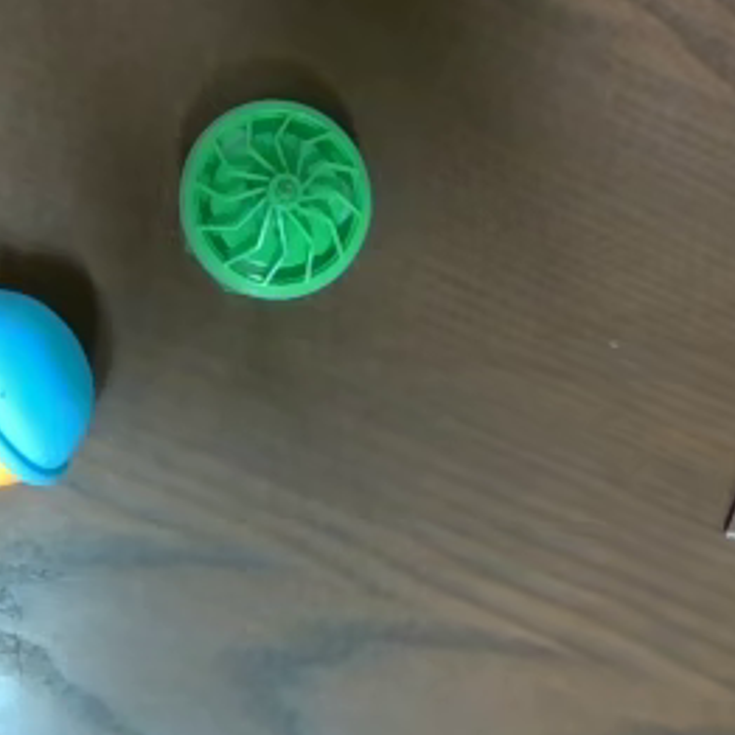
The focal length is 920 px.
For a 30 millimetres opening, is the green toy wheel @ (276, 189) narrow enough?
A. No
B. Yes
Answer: A.
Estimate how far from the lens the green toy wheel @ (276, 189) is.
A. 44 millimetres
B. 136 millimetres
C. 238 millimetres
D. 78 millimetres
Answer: C.
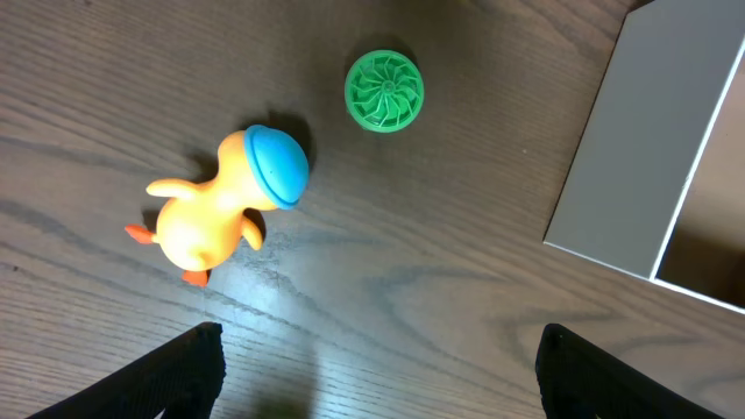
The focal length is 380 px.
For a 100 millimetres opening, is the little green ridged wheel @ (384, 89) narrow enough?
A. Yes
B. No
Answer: A.
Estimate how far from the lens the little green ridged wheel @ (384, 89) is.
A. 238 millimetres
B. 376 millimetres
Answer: A.
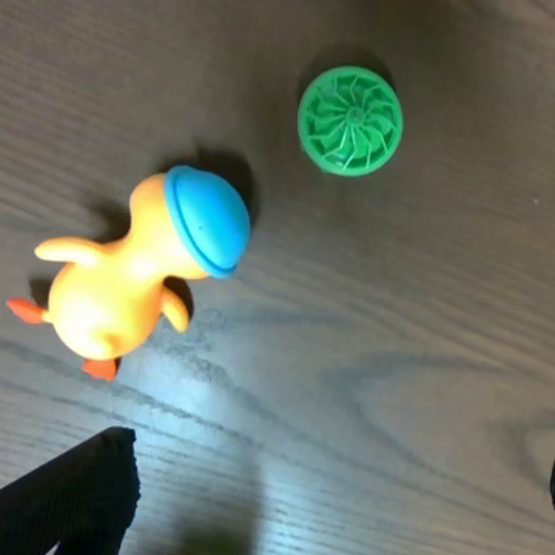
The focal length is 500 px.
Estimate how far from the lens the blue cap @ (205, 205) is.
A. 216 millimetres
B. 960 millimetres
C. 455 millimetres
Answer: A.
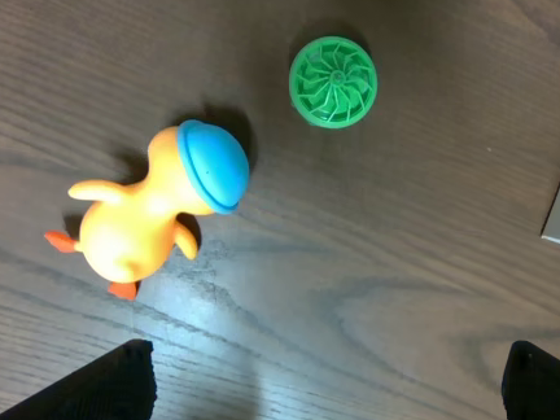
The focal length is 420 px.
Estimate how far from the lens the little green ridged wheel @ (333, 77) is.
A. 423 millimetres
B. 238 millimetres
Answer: B.
